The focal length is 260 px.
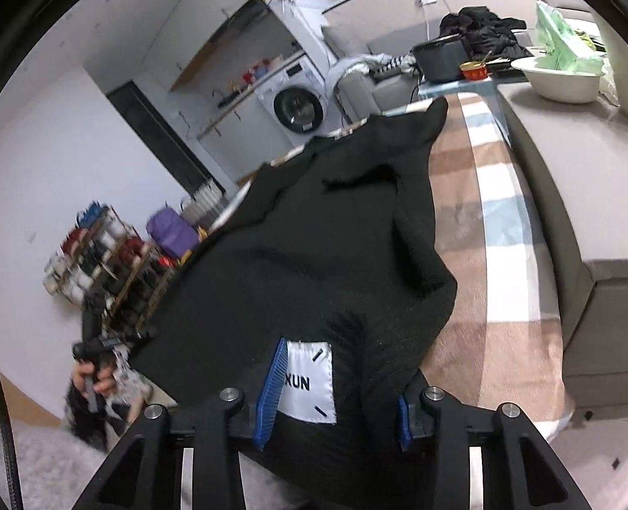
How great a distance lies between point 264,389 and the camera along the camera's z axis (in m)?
0.08

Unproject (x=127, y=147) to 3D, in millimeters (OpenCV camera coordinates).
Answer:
(-1830, -1107, 1937)

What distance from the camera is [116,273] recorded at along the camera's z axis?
159.3 cm

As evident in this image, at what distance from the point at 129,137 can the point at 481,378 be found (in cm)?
295.9

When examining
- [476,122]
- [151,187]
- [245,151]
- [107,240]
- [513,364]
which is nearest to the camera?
[513,364]

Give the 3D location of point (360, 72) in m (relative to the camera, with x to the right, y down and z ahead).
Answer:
(0.358, -1.565, 1.812)

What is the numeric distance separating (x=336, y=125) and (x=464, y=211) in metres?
2.58

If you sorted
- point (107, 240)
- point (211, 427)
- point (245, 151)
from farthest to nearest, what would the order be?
point (245, 151), point (107, 240), point (211, 427)

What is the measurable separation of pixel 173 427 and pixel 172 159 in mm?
3892

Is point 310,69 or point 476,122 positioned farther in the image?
point 310,69

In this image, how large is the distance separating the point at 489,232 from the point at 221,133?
12.120ft

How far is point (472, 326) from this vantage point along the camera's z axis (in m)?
0.14

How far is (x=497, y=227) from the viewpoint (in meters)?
0.18

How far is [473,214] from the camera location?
21.1 centimetres

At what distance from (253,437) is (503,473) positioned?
0.237 ft

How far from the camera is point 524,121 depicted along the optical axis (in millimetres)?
179

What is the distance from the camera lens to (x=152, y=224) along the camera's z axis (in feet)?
5.99

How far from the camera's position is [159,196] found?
2201 mm

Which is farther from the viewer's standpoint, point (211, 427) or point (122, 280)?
point (122, 280)

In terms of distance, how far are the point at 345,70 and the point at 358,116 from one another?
0.46 meters

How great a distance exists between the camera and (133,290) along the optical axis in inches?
66.14

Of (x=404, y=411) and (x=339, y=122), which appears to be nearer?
(x=404, y=411)

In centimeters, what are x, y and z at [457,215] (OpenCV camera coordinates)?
(13.7, -4.1, 22.3)
